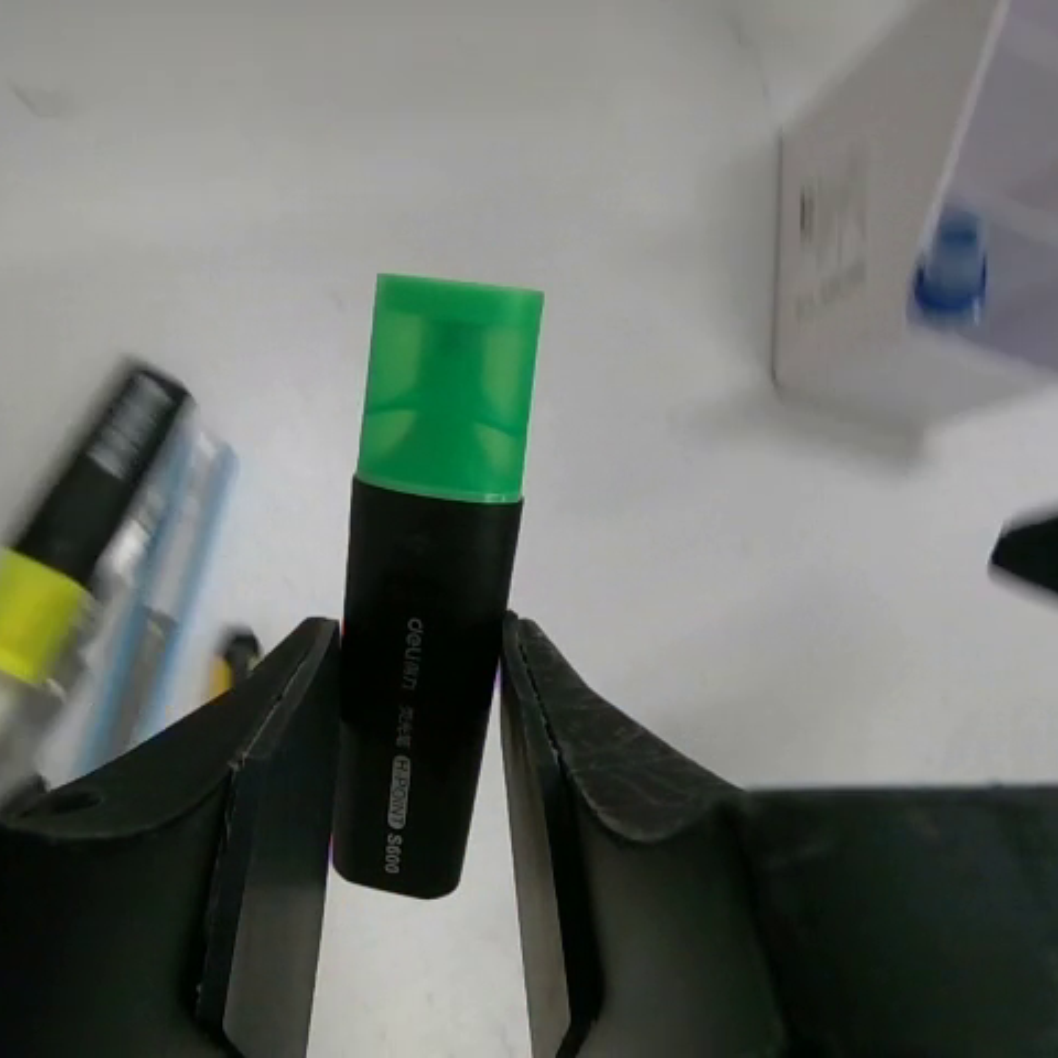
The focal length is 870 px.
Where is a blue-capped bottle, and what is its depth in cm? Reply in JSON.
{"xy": [951, 261], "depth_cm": 29.6}
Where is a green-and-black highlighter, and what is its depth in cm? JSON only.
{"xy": [437, 596], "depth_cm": 13.3}
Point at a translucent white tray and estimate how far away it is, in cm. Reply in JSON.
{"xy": [845, 243], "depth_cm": 35.2}
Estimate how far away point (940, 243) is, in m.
0.30
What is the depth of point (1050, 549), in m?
0.19
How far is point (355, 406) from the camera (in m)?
0.31
